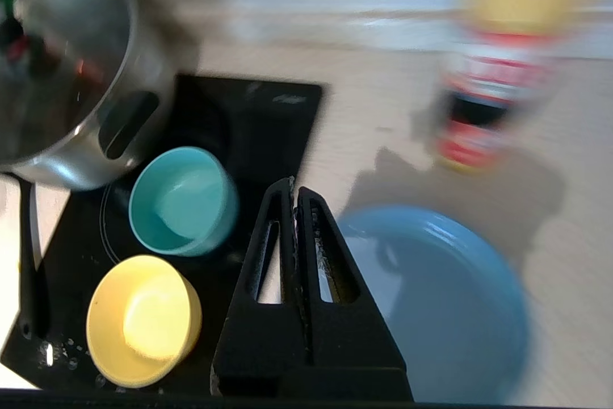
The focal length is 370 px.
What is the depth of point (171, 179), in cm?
41.5
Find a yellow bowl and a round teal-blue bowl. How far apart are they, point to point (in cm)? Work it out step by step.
Yellow bowl: pixel (143, 320), depth: about 39.5 cm
Round teal-blue bowl: pixel (183, 201), depth: about 41.7 cm
Difference across the image: about 13.4 cm
Depth difference = 41.7 - 39.5 = 2.2 cm
Distance = sqrt(difference across the image^2 + depth difference^2) = sqrt(13.4^2 + 2.2^2) = 13.6 cm
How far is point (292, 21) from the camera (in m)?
0.431
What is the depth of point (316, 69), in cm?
42.5
